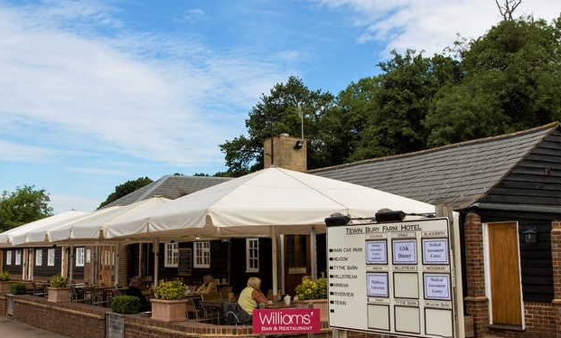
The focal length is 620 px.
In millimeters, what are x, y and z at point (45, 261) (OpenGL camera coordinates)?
(-14626, -5791, -39607)

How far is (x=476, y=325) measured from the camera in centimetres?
1279

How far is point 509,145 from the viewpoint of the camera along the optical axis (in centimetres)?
1493

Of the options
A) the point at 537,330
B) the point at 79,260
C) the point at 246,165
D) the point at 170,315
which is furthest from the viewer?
the point at 246,165

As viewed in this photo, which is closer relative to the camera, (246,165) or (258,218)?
(258,218)

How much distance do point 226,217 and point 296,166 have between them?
44.8 feet

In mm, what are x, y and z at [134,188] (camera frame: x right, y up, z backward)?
(-17418, -2333, -75264)

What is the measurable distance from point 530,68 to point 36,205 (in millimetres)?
41222

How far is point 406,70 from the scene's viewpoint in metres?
44.7

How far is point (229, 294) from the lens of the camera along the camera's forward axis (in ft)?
45.6

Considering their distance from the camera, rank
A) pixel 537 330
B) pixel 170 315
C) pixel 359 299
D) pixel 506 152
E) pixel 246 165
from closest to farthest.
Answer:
1. pixel 359 299
2. pixel 170 315
3. pixel 537 330
4. pixel 506 152
5. pixel 246 165

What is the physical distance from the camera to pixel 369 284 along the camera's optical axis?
8544 millimetres

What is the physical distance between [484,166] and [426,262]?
7.47 m

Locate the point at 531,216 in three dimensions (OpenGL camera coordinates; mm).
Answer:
(5203, -982, -12568)

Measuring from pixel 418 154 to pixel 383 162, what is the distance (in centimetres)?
155

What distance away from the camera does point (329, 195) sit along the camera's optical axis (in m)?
10.4

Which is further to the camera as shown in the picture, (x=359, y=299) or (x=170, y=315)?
(x=170, y=315)

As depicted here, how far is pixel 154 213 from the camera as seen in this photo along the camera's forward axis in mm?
11077

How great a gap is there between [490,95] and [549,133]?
24089 mm

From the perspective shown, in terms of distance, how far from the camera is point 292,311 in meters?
8.90

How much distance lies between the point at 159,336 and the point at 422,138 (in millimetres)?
33954

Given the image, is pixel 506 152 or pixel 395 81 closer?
pixel 506 152

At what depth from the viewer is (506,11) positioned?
148 feet
